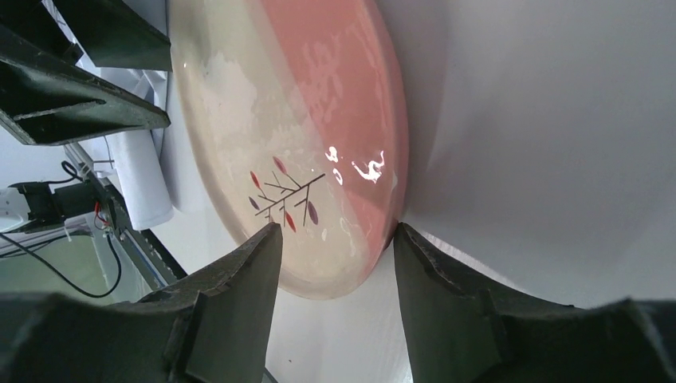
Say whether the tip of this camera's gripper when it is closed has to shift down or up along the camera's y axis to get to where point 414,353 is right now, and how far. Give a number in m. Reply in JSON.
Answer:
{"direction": "down", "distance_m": 0.034}

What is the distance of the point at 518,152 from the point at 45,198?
2.605 ft

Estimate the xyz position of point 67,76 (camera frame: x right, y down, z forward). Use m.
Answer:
(-0.150, -0.063, 0.186)

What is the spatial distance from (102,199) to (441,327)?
74.6 centimetres

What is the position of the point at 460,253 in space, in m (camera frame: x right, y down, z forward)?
(0.050, 0.026, 0.143)

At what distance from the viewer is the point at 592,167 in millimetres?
102

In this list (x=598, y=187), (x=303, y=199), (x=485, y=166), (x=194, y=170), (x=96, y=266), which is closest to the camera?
(x=598, y=187)

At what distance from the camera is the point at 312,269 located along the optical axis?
20.9cm

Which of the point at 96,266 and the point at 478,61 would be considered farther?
the point at 96,266

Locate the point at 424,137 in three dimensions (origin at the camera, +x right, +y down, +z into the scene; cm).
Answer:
(3.3, -2.2, 13.7)

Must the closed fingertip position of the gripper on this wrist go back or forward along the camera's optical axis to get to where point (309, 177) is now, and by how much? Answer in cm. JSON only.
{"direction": "forward", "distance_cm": 3.4}

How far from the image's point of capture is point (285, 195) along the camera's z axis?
20.6 centimetres

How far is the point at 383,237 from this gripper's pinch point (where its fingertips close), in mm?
22

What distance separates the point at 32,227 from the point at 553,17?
78.9 cm

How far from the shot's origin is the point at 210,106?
0.807ft

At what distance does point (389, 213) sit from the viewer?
14.9 centimetres

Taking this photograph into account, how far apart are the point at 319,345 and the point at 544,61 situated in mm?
227

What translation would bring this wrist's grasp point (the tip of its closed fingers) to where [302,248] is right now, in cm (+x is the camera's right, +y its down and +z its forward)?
(-2.2, 1.8, 6.1)

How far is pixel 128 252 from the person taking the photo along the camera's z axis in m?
0.65

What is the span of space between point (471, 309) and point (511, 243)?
0.239 ft

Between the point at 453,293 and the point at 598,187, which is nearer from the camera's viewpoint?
the point at 453,293

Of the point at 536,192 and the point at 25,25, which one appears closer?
the point at 536,192

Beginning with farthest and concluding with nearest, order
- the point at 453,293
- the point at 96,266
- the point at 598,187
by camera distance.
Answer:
1. the point at 96,266
2. the point at 598,187
3. the point at 453,293

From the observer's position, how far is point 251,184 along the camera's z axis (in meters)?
0.23

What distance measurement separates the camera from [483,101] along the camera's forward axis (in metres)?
0.12

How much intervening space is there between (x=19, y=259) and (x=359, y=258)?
1.15 m

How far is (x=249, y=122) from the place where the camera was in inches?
8.41
